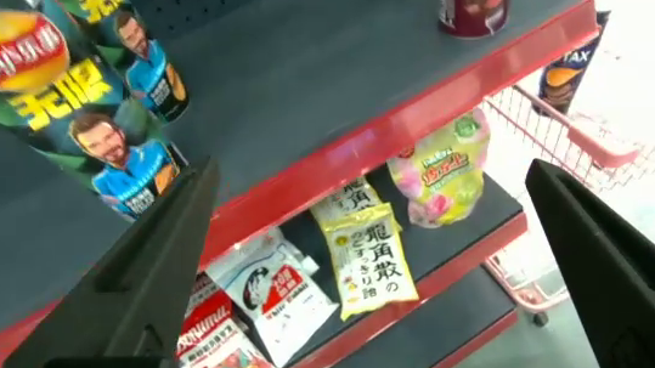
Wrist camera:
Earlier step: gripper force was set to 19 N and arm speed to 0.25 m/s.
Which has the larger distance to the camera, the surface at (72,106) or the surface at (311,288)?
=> The surface at (311,288).
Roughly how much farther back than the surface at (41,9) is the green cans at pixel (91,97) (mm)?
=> 39 mm.
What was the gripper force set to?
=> 19 N
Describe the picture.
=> A tilted view between two black gripper fingers shows dark store shelves with red edges holding chip canisters and bagged snacks or candy, with a shopping cart to the right.
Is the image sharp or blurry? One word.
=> Blurry
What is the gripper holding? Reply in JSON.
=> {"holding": null}
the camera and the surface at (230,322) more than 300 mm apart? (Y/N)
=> Y.
